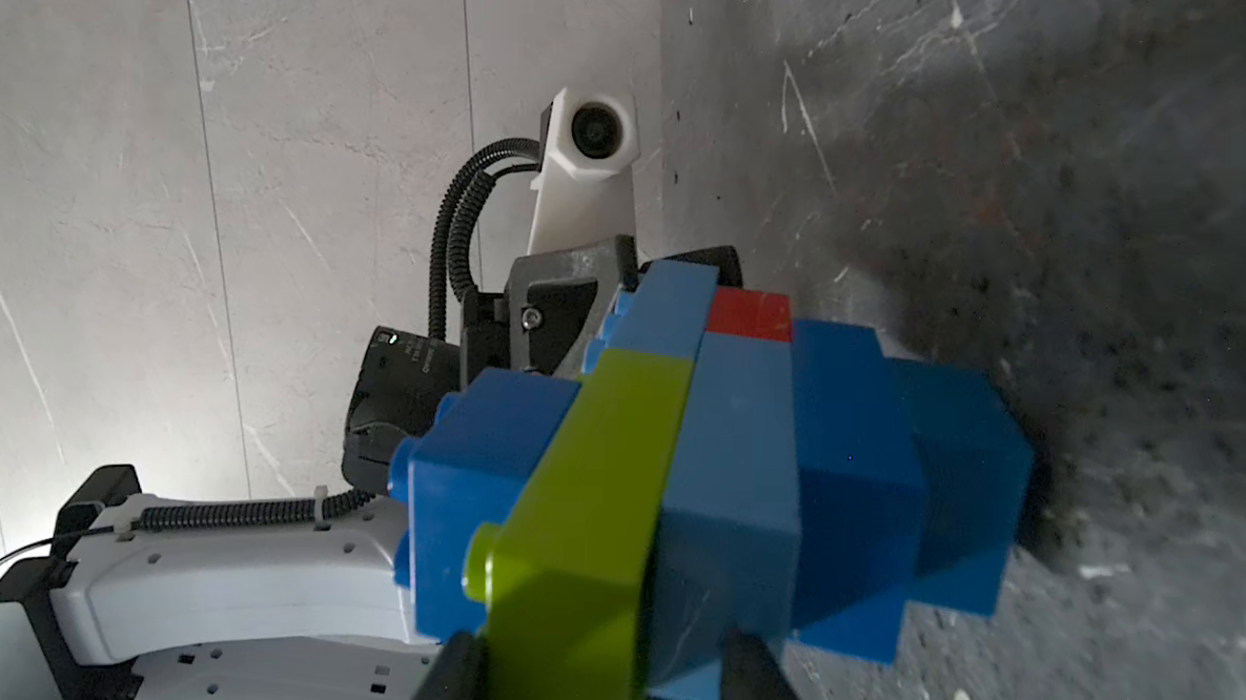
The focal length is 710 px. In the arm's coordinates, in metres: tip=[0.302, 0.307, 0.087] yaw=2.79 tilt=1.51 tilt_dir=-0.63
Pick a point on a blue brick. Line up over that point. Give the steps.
Blue brick: pixel (726, 562)
Going straight down, the gripper lands at: (1180, 644)
Gap right in the image: about 0.006 m, after correcting for the viewing angle (in raw pixels, the point is left of the landing spot)
Gap up in the image: about 0.017 m
Image right, in the arm's axes = (cos(yaw), sin(yaw)) = (cos(2.79), sin(2.79)) = (-0.939, 0.344)
Image up, in the arm's axes = (-sin(yaw), cos(yaw)) = (-0.344, -0.939)
Move = gap right * image right + gap up * image up = 0.006 * (-0.939, 0.344) + 0.017 * (-0.344, -0.939) = (-0.011, -0.014) m
New position = tip + move = (0.302, 0.307) + (-0.011, -0.014) = (0.291, 0.293) m
Length of the move = sqrt((-0.011)^2 + (-0.014)^2) = 0.018 m
Lined up already (within 0.02 m)? 0.018 < 0.02, so yes
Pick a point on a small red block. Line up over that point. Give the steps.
Small red block: pixel (747, 313)
Going straight down, the gripper lands at: (1180, 644)
Gap right in the image: about -0.061 m
Gap up in the image: about 0.029 m
Image right, in the arm's axes = (cos(yaw), sin(yaw)) = (cos(2.79), sin(2.79)) = (-0.939, 0.344)
Image up, in the arm's axes = (-sin(yaw), cos(yaw)) = (-0.344, -0.939)
Move = gap right * image right + gap up * image up = -0.061 * (-0.939, 0.344) + 0.029 * (-0.344, -0.939) = (0.047, -0.048) m
New position = tip + move = (0.302, 0.307) + (0.047, -0.048) = (0.349, 0.259) m
Length of the move = sqrt(0.047^2 + (-0.048)^2) = 0.067 m
Lined up already (within 0.02 m)? 0.067 >= 0.02, so no
